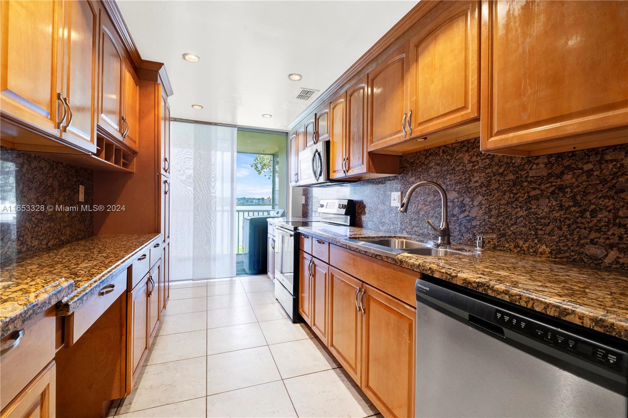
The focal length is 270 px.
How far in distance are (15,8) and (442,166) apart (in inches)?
83.2

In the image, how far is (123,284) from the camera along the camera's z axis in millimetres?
1406

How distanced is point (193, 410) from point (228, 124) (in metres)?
3.51

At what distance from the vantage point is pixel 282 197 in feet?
15.0

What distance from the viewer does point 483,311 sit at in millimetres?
874

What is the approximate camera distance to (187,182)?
3.87m

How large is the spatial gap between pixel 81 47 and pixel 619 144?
2.40 m

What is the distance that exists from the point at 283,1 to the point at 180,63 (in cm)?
119

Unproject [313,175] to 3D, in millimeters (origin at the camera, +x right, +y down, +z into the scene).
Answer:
(-11, -373, 3049)

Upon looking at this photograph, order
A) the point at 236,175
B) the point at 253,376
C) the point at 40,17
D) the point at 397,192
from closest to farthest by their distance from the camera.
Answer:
1. the point at 40,17
2. the point at 253,376
3. the point at 397,192
4. the point at 236,175

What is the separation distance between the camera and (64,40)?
1.16 m

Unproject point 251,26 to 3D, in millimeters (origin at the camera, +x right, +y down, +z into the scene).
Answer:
(-409, -1202, 1804)

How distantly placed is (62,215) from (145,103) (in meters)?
1.13

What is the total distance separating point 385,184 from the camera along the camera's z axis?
8.09ft

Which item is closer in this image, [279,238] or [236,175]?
[279,238]

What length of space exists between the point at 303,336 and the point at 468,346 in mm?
1706

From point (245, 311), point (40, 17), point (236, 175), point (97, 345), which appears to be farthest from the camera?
point (236, 175)

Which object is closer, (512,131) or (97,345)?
(512,131)

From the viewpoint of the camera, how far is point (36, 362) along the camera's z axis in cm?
74

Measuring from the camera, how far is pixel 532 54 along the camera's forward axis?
105 centimetres

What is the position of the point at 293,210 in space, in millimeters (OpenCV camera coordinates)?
(-328, 28, 4371)

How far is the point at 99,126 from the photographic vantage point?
5.09 feet

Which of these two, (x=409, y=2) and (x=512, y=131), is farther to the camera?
(x=409, y=2)
